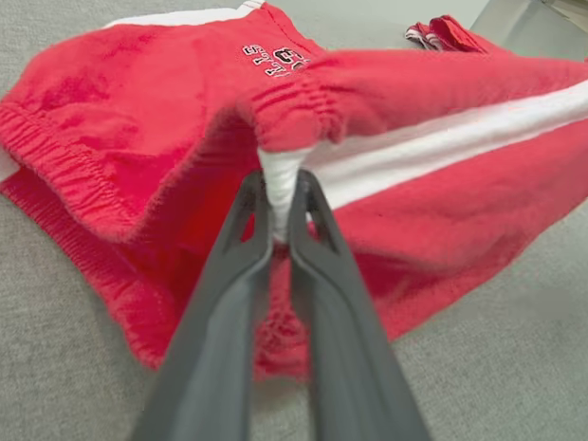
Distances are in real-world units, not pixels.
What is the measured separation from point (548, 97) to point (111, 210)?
0.184 metres

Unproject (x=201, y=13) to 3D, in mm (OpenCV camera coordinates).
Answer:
(-71, -161, 339)

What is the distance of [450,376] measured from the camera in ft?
0.773

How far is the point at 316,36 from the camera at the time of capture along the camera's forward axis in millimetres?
428

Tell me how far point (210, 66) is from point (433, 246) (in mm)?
193

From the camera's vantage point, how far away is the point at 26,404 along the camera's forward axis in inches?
5.78

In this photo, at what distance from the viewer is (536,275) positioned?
317mm

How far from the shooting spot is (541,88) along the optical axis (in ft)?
0.635

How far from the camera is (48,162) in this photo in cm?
16.8

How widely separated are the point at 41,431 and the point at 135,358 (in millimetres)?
36

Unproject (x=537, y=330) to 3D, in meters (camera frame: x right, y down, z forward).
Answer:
(0.142, 0.063, 0.286)

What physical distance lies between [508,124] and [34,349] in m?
0.184

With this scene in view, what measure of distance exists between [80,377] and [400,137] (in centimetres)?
13.1

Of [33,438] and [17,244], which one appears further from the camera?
[17,244]

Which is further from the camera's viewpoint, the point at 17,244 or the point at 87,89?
the point at 87,89

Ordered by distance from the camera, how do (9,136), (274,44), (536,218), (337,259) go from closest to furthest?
(337,259)
(9,136)
(536,218)
(274,44)

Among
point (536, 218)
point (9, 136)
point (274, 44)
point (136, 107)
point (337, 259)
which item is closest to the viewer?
point (337, 259)

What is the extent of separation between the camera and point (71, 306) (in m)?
0.169

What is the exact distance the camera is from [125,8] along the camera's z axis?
1.052 feet

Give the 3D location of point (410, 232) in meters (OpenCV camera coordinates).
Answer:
(0.034, 0.003, 0.139)

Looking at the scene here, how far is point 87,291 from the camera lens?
174 millimetres

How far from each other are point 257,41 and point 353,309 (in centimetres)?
31.1

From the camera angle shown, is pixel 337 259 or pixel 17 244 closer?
pixel 337 259
